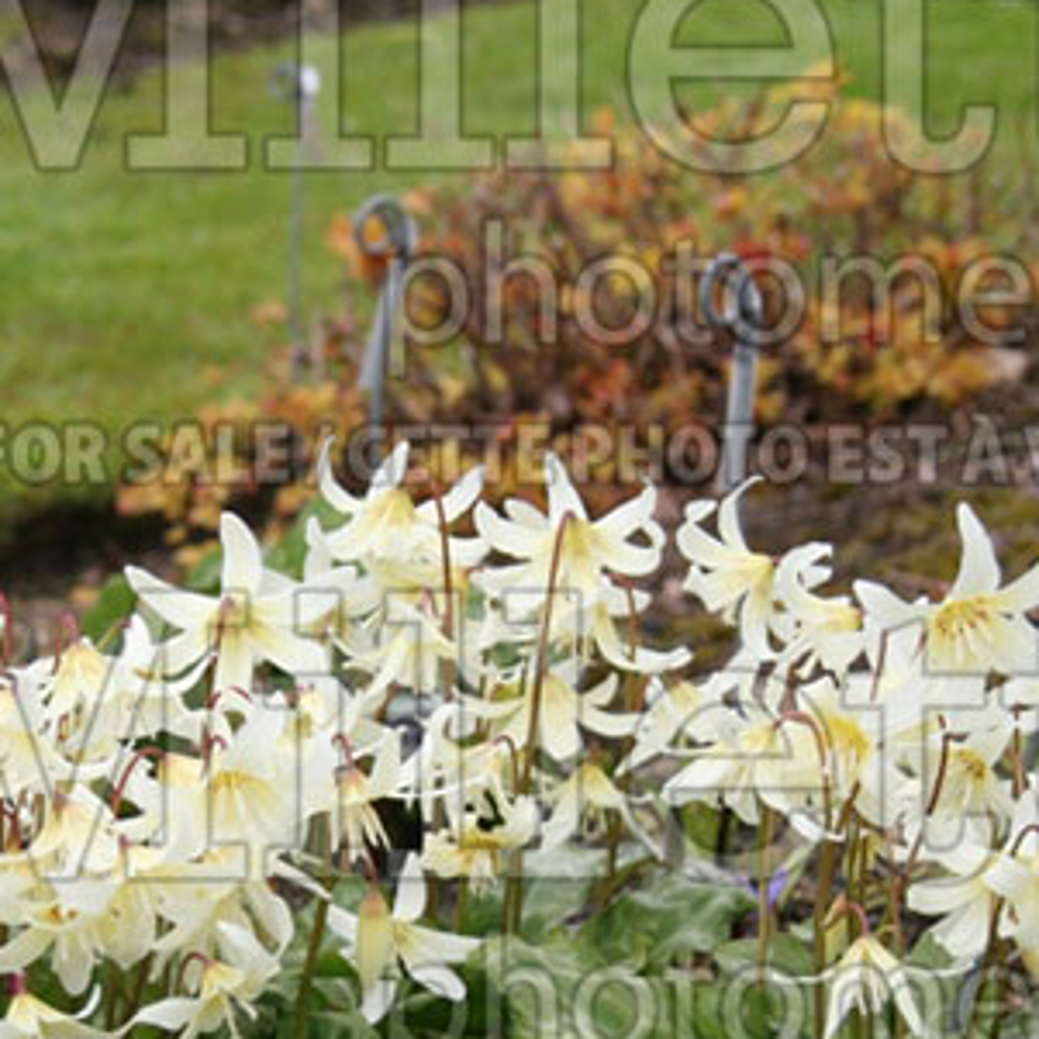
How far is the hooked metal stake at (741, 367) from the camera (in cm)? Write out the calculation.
Edge pixels: (723, 254), (736, 491)
Real size ~ 39.2 cm
Size in pixels = sqrt((736 - 723)**2 + (491 - 254)**2) = 237 px
Focal length ~ 2310 px
Depth = focal length * real size / size in pixels = 2310 * 39.2 / 237 = 382.1 cm
